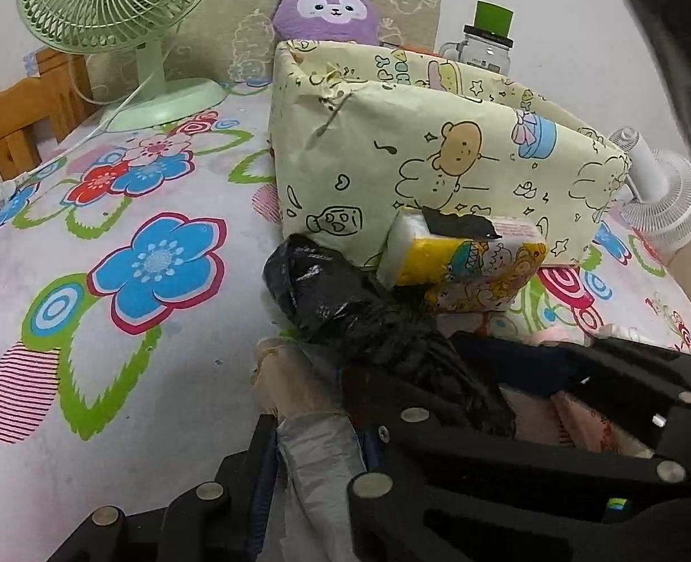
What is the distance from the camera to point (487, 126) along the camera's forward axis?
0.121 meters

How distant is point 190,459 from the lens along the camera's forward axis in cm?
10.6

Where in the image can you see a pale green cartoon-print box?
(428, 156)

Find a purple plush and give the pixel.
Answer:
(332, 3)

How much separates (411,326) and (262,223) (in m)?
0.124

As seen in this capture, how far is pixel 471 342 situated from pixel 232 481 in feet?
0.358

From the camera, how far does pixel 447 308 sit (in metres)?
0.166

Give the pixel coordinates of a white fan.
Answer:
[655, 190]

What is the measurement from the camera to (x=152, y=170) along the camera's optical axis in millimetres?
251

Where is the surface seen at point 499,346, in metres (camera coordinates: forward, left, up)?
(0.129, -0.062, -0.024)

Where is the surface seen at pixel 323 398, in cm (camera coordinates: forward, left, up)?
(11.5, 0.7, -4.1)

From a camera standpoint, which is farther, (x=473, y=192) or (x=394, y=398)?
(x=473, y=192)

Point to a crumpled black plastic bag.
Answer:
(343, 298)

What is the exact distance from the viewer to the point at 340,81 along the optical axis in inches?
4.14

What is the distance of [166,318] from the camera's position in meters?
0.150

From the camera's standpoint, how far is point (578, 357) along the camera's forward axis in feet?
0.331

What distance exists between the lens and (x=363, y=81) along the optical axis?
107 millimetres

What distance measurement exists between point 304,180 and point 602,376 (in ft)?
0.422

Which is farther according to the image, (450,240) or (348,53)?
(348,53)

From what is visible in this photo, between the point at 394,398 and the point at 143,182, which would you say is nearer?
the point at 394,398

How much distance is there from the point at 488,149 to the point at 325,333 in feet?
0.327

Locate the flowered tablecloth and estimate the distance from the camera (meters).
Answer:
(88, 292), 0.155 meters

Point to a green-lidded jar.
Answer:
(491, 37)
